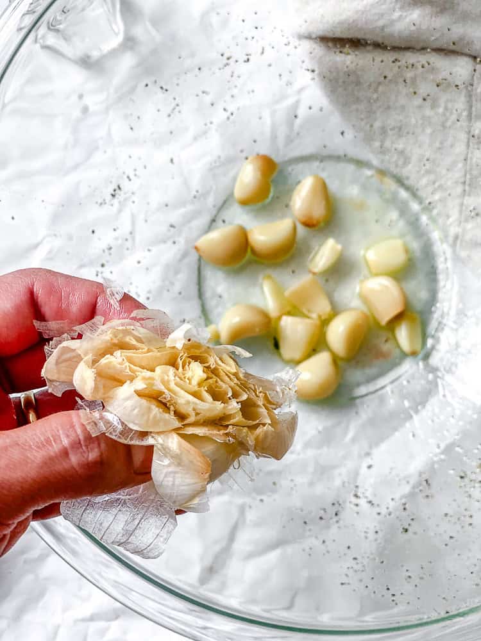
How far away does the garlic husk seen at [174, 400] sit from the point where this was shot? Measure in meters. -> approx. 0.249 m
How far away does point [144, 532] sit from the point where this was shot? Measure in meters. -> approx. 0.303 m
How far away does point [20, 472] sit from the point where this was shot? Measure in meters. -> approx. 0.260 m
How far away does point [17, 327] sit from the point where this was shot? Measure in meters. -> approx. 0.344 m
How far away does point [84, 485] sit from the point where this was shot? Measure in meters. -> approx. 0.269 m
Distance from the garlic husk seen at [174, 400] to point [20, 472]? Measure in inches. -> approx. 1.8 in
